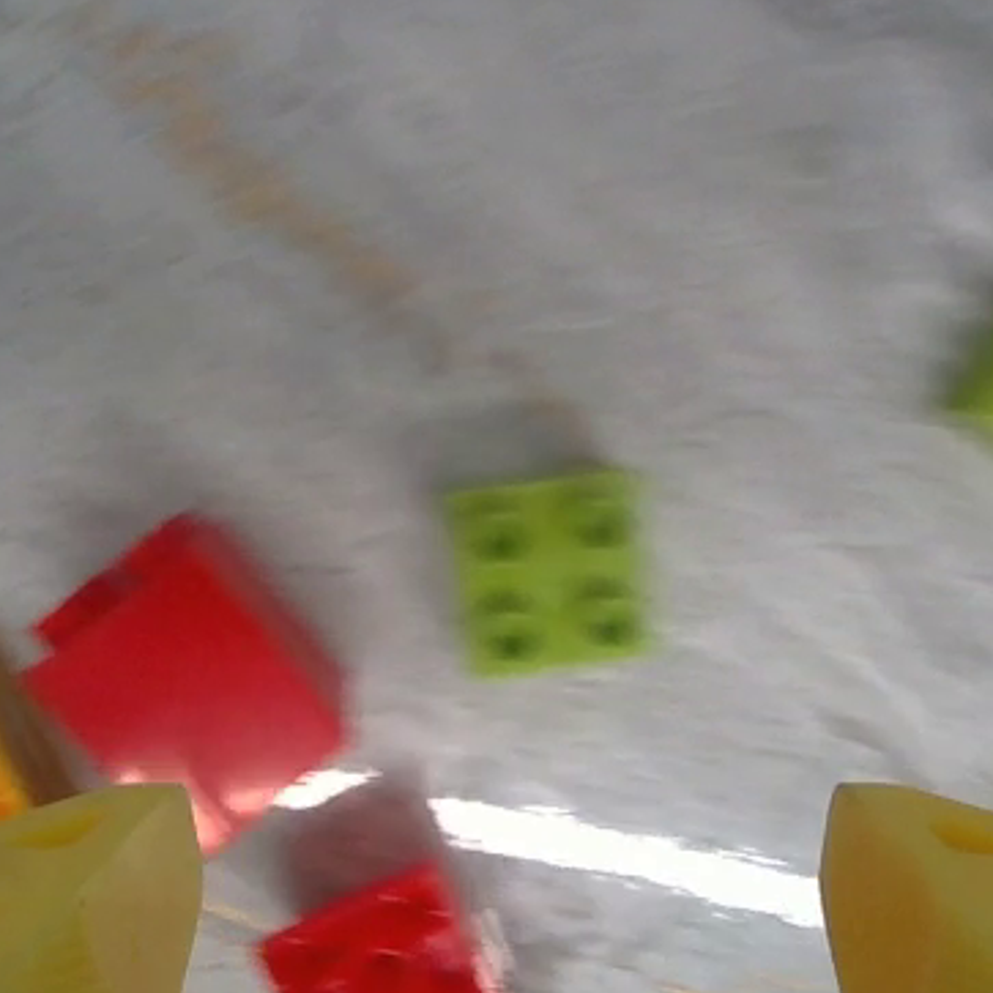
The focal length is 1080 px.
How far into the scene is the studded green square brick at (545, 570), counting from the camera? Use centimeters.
17.4

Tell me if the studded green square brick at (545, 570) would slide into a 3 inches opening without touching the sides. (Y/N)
Y.

